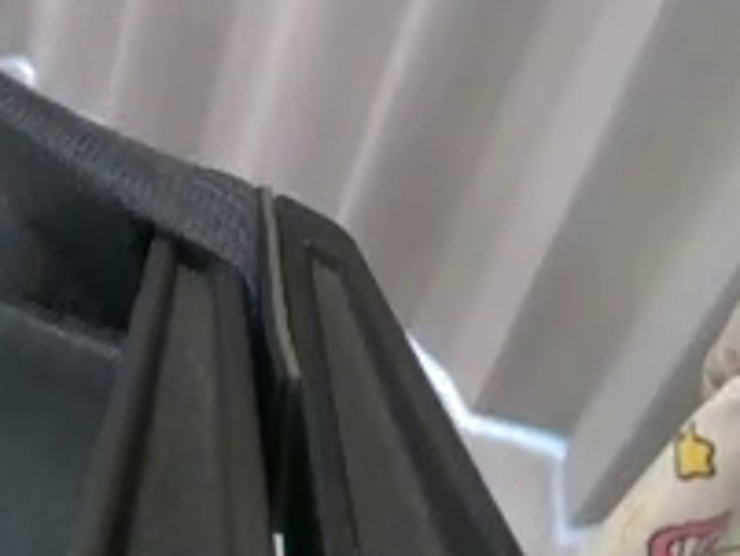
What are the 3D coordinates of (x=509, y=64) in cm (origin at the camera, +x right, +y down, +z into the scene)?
(14.9, -24.1, 139.2)

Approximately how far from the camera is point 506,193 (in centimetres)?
146.2

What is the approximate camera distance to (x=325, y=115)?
1.558m

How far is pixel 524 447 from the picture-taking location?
5.134 ft

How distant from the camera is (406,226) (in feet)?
5.066

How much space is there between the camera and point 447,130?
1460 mm

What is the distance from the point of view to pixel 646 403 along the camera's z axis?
1.390 meters

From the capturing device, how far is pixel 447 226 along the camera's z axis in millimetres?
1526

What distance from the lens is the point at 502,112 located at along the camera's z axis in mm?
1422

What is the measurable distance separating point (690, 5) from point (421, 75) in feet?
1.045

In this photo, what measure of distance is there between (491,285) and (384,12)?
35.6cm

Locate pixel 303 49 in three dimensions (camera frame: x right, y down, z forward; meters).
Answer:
(-0.090, -0.291, 1.527)

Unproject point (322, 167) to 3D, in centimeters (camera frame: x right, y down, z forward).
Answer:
(-7.0, -14.7, 159.3)

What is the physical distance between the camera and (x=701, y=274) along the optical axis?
1.323 metres
